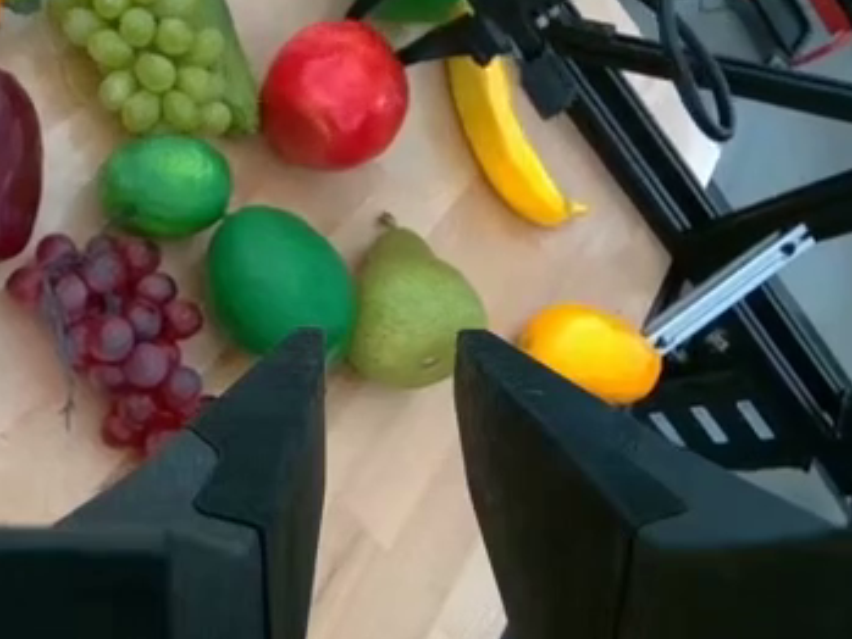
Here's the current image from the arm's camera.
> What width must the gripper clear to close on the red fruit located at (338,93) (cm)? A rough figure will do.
8 cm or so.
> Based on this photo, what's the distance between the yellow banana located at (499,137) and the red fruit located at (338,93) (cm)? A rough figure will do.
It comes to 18 cm.
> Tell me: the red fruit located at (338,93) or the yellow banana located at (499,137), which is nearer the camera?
the red fruit
